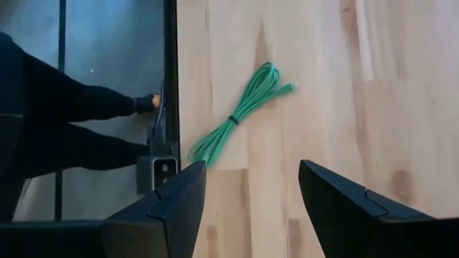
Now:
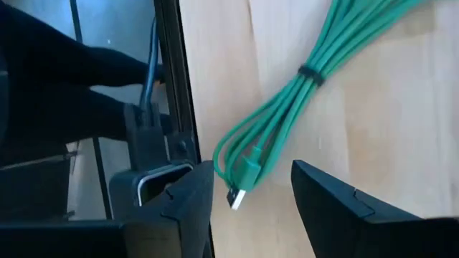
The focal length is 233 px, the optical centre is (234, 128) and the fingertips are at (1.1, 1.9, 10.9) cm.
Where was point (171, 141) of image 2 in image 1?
[167, 145]
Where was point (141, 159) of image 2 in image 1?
[153, 149]
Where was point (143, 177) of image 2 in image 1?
[154, 158]
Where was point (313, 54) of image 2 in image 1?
[235, 110]
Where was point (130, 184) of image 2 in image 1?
[149, 160]
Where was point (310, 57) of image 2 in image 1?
[234, 112]
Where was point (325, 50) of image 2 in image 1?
[239, 109]
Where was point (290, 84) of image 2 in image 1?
[224, 123]
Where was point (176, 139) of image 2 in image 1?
[169, 145]
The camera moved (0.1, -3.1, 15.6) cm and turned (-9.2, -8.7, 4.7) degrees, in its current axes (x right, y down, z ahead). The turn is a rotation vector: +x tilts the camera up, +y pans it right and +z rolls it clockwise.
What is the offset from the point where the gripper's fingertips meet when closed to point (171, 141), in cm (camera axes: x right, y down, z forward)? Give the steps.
In image 1: (167, 145)
Lens distortion: small
Without the rotation = (167, 145) rotated by (9.2, 8.7, -4.7) degrees = (204, 111)
Parallax in x = 204 - 171 = 33 px
Pixels from centre = 204 - 234 = -30 px
Depth = (focal length · move right - pixels from centre · move ahead) / parallax = (233 · 0.1 - (-30) · 15.6) / 33 = (23.3 - (-468)) / 33 = 491.3 / 33 = 14.9 cm
Right of the camera = (x - centre x) · depth / focal length = (171 - 234) · 14.9 / 233 = -4.0 cm
Down from the camera = (y - centre y) · depth / focal length = (141 - 128) · 14.9 / 233 = 0.8 cm
From the fingertips = (right, down, depth) - fingertips = (-4.0, 0.8, 14.9) - (1.1, 1.9, 10.9) = (-5.1, -1.1, 4.0) cm
Between the fingers? no
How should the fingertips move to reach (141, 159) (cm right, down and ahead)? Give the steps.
In image 1: (153, 149)
Lens distortion: small
Without the rotation = (153, 149) rotated by (9.2, 8.7, -4.7) degrees = (192, 116)
Parallax in x = 192 - 141 = 51 px
Pixels from centre = 192 - 234 = -42 px
Depth = (focal length · move right - pixels from centre · move ahead) / parallax = (233 · 0.1 - (-42) · 15.6) / 51 = (23.3 - (-655.2)) / 51 = 678.5 / 51 = 13.3 cm
Right of the camera = (x - centre x) · depth / focal length = (141 - 234) · 13.3 / 233 = -5.3 cm
Down from the camera = (y - centre y) · depth / focal length = (159 - 128) · 13.3 / 233 = 1.8 cm
From the fingertips = (right, down, depth) - fingertips = (-5.3, 1.8, 13.3) - (1.1, 1.9, 10.9) = (-6.4, -0.1, 2.4) cm
Between the fingers? no
